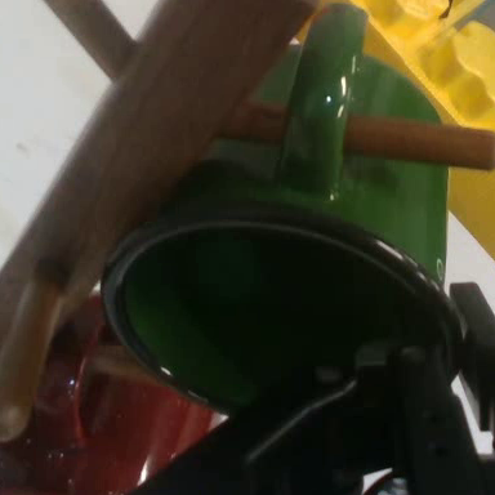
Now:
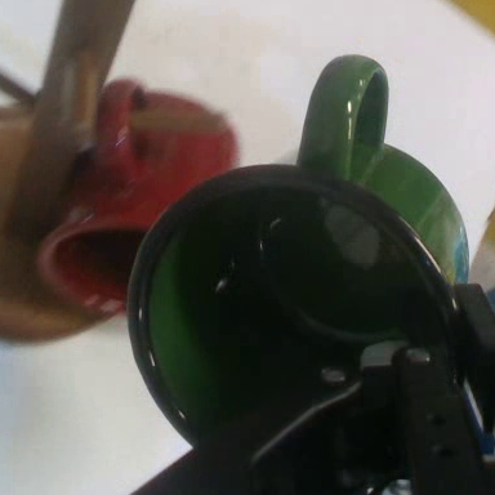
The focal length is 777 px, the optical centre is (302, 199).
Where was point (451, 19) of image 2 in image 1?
[481, 261]
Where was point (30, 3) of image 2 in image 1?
[22, 159]
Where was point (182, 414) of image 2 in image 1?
out of view
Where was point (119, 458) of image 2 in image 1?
out of view
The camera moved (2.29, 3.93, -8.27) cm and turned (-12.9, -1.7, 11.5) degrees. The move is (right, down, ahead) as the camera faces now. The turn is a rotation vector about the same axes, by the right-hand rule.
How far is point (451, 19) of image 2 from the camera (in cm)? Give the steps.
Same point in image 1: (481, 261)
Lens distortion: small
Without the rotation = (481, 261) rotated by (12.9, 1.7, -11.5) degrees = (499, 46)
Disparity in x = 499 - 451 = 48 px
Pixels from centre = 499 - 302 = 197 px
Depth = (focal length * move right - pixels from centre * move ahead) / disparity = (777 * 2.29 - 197 * (-8.27)) / 48 = (1779.33 - (-1629.19)) / 48 = 3408.52 / 48 = 71.0 cm
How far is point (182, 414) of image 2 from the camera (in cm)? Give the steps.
Same point in image 1: out of view, so can't triangulate
Depth: about 20.4 cm
